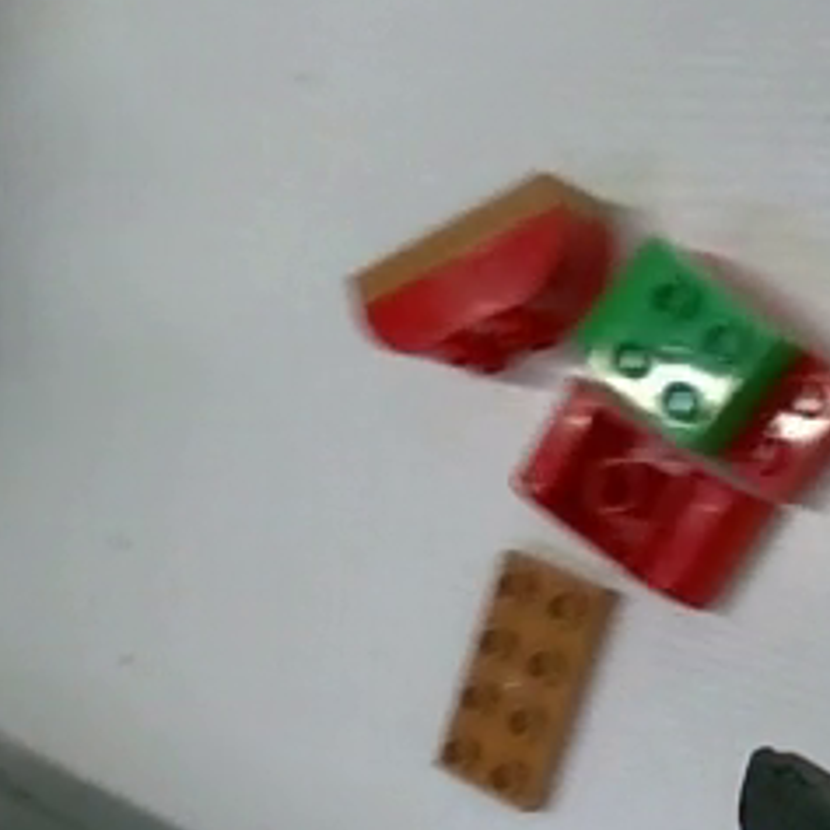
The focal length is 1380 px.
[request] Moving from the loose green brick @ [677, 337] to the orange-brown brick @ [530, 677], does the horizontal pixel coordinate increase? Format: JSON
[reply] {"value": "no"}
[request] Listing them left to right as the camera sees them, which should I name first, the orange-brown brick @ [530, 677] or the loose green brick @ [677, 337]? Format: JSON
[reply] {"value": "the orange-brown brick"}
